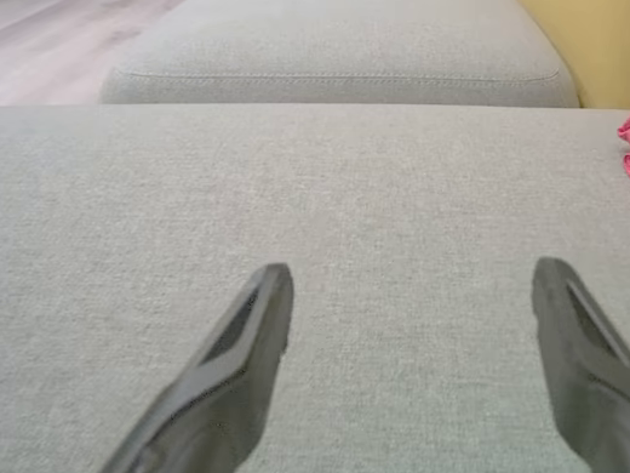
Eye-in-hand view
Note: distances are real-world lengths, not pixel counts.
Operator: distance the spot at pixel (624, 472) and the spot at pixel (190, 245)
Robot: Best guess: 0.245 m.
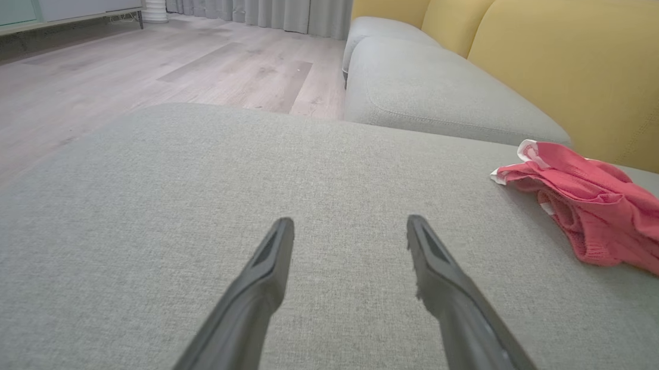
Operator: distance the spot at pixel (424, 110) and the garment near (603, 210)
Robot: Best guess: 0.498 m.
